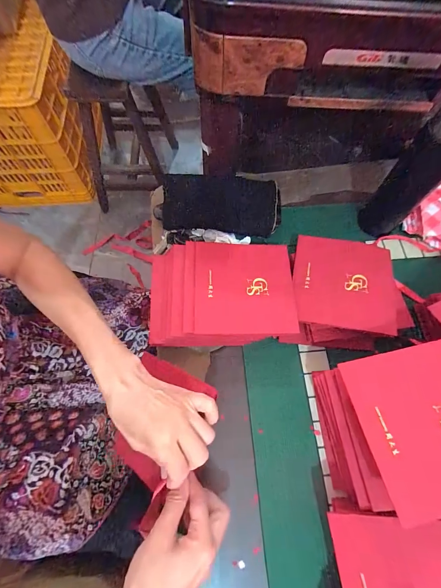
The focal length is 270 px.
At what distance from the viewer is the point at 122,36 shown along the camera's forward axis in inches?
22.25

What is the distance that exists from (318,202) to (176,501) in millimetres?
488

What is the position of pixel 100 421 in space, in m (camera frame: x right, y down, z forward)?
(-0.193, 0.205, 0.435)

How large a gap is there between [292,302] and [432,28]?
0.347m

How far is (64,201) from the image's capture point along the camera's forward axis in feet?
3.399

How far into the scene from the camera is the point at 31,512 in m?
0.375

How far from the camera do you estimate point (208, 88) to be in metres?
0.385

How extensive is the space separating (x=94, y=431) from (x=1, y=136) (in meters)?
0.920

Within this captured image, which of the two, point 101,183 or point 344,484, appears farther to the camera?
point 101,183

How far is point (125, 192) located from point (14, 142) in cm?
34.6

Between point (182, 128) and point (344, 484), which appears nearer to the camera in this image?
point (344, 484)

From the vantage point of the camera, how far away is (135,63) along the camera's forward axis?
0.630 m

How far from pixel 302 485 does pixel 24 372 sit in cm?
38.9

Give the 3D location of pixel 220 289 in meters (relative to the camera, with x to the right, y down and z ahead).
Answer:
(0.000, -0.006, 0.376)

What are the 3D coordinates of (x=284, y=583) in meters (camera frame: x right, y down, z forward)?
(0.073, 0.329, 0.307)

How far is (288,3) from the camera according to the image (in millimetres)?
284

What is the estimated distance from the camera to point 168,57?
625mm

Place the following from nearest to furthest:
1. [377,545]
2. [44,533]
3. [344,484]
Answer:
1. [377,545]
2. [344,484]
3. [44,533]

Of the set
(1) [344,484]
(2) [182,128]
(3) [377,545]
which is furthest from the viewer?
(2) [182,128]

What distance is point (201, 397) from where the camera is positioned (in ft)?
0.953

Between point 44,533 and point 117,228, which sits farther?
point 117,228

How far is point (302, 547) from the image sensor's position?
0.318m

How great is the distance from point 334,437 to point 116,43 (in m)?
0.836
